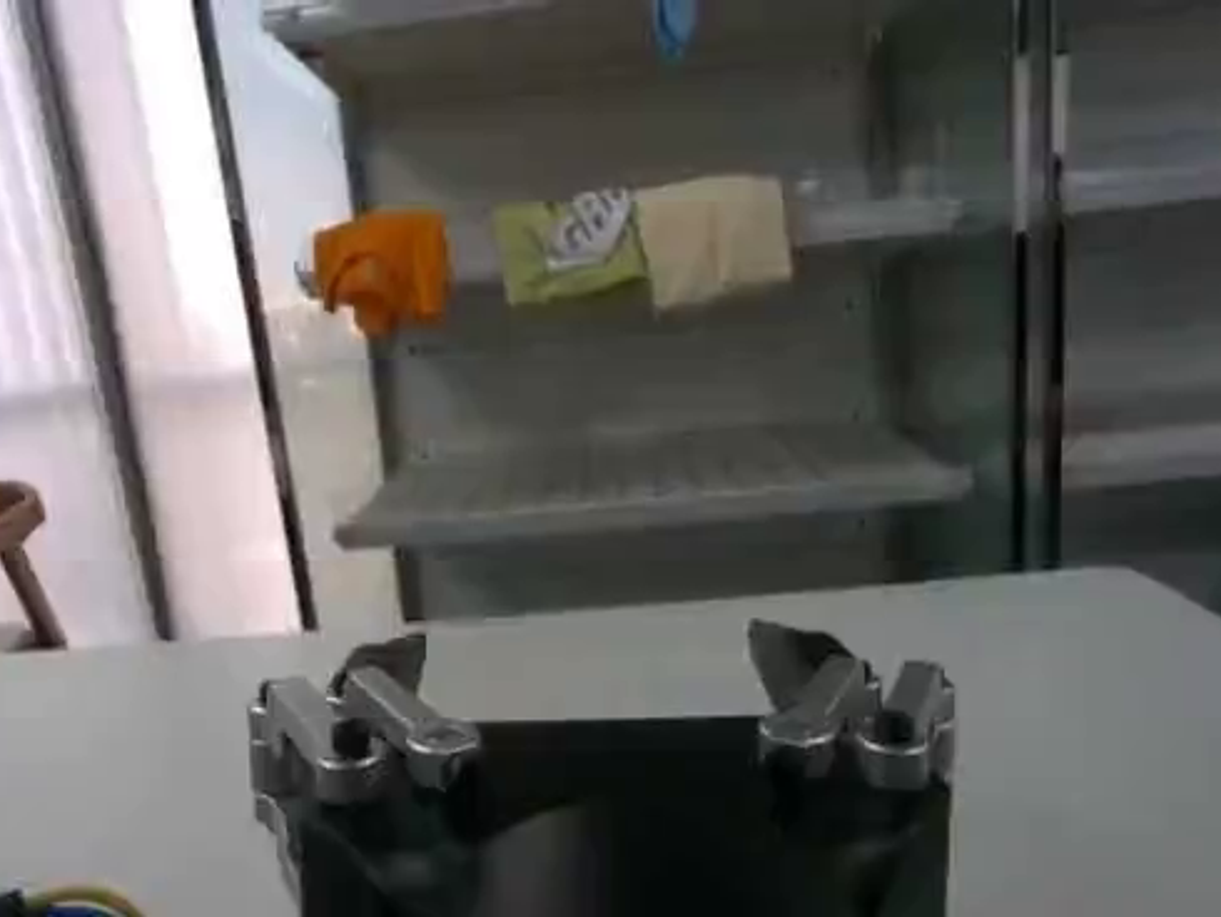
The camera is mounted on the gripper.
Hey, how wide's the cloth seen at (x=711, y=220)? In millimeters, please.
The cloth seen at (x=711, y=220): about 188 millimeters.
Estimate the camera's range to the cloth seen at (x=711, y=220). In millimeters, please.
Maybe 1079 millimeters.
